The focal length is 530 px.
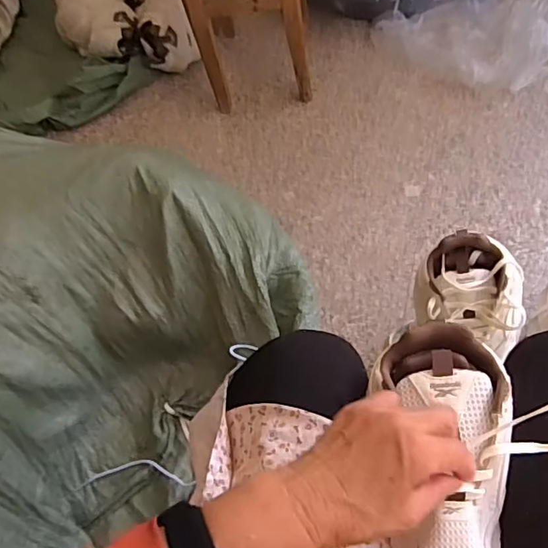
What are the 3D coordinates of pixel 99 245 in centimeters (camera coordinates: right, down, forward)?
(-25.5, -3.5, 85.6)

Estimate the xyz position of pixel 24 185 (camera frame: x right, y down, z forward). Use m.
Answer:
(-0.345, -0.116, 0.833)

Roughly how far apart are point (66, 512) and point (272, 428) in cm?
56.0

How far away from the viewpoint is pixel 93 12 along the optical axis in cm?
134.3

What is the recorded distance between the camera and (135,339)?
89.0 cm

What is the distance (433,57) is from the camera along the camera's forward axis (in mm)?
1263

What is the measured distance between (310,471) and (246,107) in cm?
110.3

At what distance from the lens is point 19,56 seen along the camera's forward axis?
1501 millimetres

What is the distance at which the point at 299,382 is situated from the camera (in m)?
0.455

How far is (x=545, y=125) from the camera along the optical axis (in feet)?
3.669

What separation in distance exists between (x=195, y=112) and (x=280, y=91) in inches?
7.91

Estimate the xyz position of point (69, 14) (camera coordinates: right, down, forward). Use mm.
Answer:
(-443, -569, 1357)

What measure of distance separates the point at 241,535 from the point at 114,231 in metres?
0.671

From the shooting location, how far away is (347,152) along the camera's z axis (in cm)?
115.8

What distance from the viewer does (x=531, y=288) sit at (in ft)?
2.943

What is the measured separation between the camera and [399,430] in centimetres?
29.4

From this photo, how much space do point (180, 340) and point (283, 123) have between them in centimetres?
59.9

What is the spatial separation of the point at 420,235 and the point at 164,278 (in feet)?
1.589
